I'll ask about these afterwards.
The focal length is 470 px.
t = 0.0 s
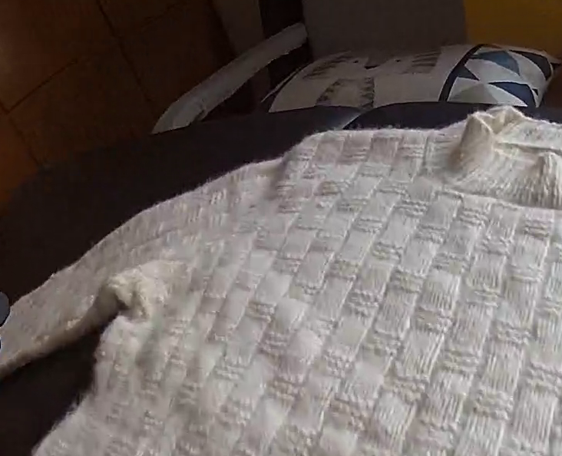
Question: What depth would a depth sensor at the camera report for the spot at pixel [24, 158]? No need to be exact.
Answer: roughly 112 centimeters

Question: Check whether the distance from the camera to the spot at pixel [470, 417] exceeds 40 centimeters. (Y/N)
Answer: N

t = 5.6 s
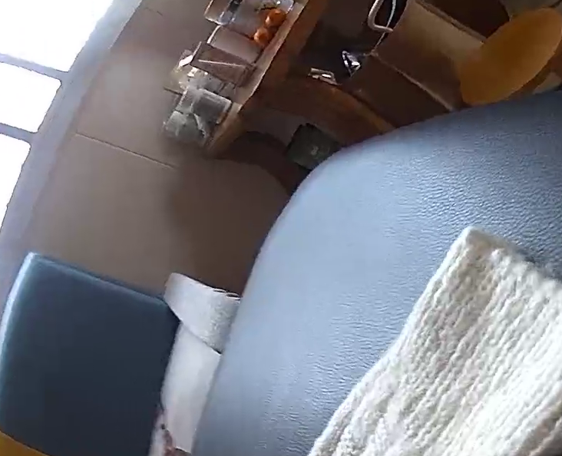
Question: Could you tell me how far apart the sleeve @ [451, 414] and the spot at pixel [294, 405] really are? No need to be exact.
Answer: roughly 13 centimeters

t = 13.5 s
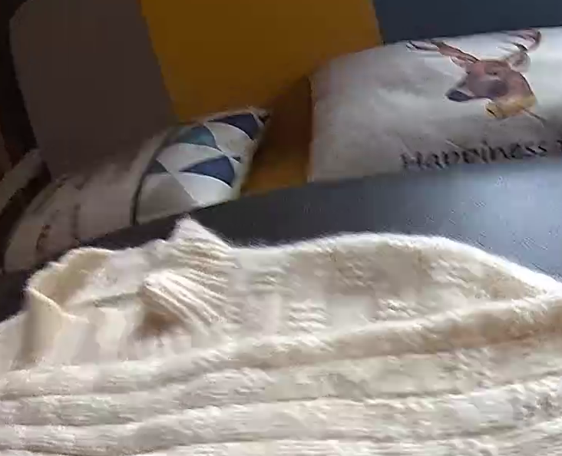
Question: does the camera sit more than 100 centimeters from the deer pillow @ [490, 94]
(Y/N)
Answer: N

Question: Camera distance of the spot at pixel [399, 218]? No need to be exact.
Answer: roughly 25 centimeters

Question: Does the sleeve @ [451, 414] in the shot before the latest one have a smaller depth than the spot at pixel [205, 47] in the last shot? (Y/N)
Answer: Y

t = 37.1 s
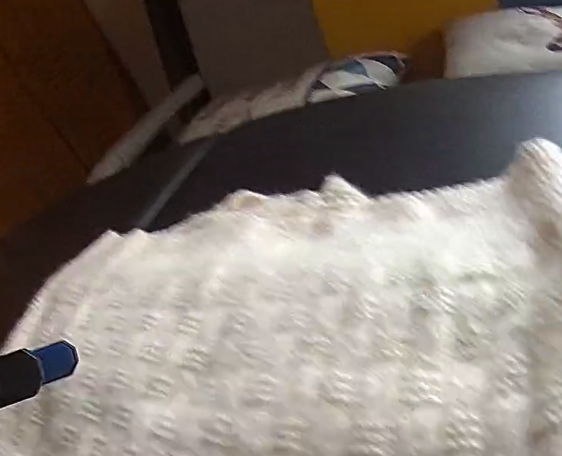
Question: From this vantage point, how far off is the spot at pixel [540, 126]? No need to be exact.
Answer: roughly 30 centimeters

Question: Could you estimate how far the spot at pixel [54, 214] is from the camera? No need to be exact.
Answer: roughly 86 centimeters

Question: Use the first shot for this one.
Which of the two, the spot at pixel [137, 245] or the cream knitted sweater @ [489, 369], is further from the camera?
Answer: the spot at pixel [137, 245]

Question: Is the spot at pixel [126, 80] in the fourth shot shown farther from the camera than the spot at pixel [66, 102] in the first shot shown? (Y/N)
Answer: Y

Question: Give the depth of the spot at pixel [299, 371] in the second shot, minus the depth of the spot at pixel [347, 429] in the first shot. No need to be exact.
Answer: 8 centimeters

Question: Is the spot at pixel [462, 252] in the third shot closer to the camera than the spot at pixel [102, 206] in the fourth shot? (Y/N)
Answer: Y

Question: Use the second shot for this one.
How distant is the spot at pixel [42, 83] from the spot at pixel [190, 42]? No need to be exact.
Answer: roughly 44 centimeters

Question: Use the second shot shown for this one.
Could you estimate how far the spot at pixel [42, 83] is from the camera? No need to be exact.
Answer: roughly 123 centimeters

